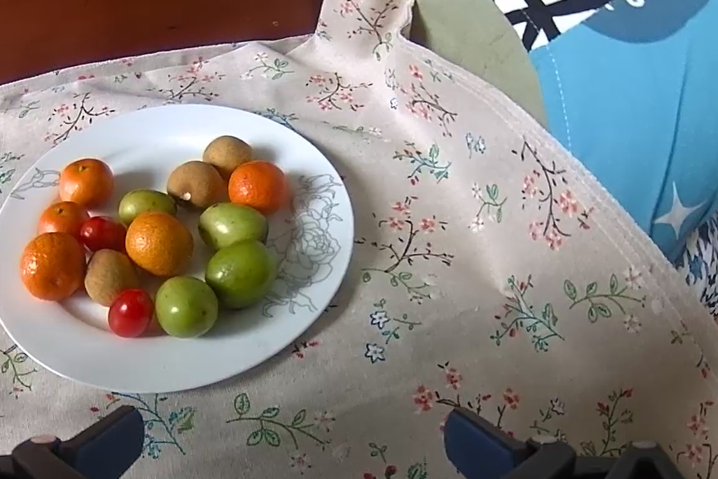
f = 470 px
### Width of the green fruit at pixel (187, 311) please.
approx. 27 millimetres

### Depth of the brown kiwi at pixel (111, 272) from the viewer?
approx. 201 millimetres

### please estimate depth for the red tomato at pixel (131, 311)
approx. 192 millimetres

